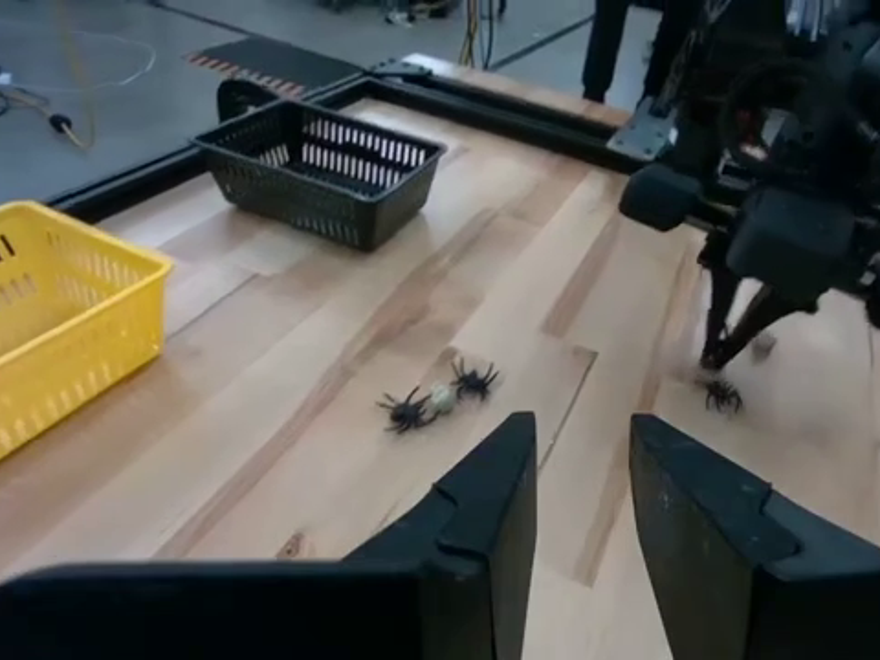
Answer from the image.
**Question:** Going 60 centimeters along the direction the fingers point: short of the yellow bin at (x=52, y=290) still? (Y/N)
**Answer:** N

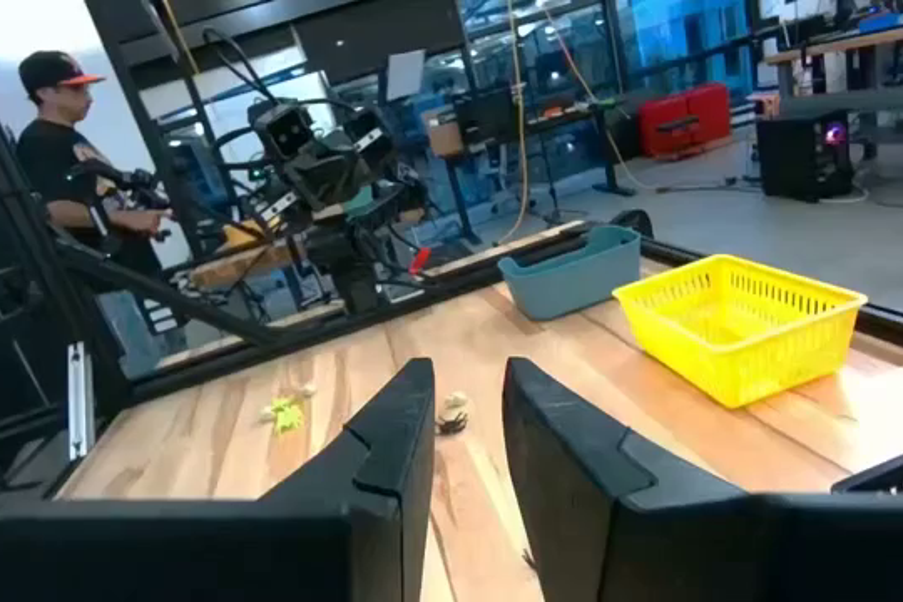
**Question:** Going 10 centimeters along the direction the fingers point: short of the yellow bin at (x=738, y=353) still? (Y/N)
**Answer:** Y

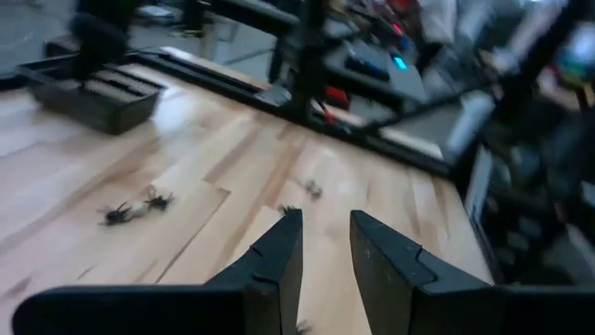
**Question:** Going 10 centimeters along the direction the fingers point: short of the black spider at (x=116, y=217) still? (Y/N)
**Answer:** Y

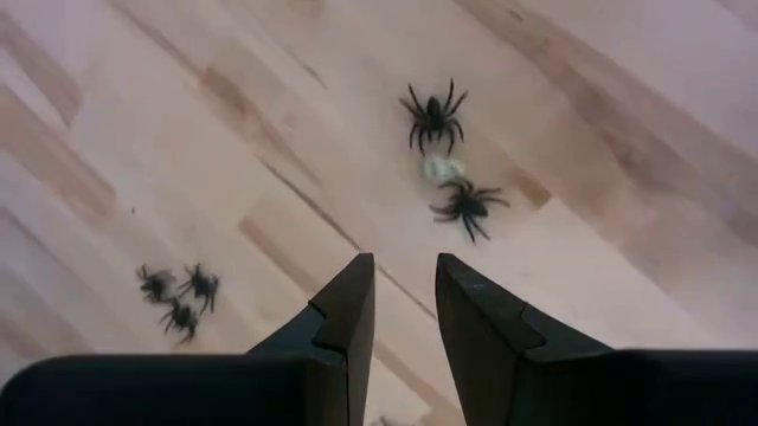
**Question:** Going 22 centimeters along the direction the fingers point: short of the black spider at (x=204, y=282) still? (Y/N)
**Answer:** N

